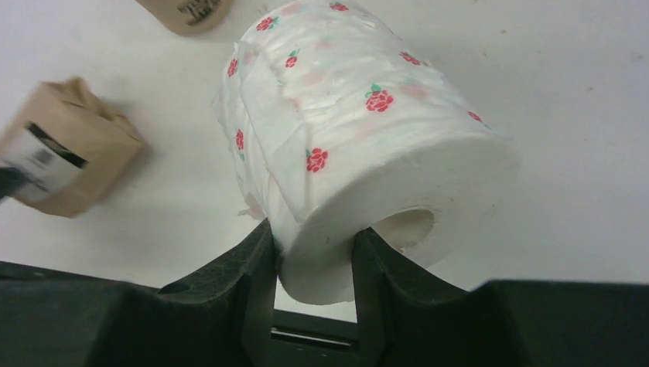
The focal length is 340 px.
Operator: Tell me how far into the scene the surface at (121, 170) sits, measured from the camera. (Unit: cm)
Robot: approximately 39.7cm
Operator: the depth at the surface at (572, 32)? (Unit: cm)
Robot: approximately 35.1cm
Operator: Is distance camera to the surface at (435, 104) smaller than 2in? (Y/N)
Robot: N
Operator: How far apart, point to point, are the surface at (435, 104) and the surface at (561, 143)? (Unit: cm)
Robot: approximately 31.8cm
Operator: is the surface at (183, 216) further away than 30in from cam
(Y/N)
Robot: N
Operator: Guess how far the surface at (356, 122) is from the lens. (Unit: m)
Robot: approximately 0.111m
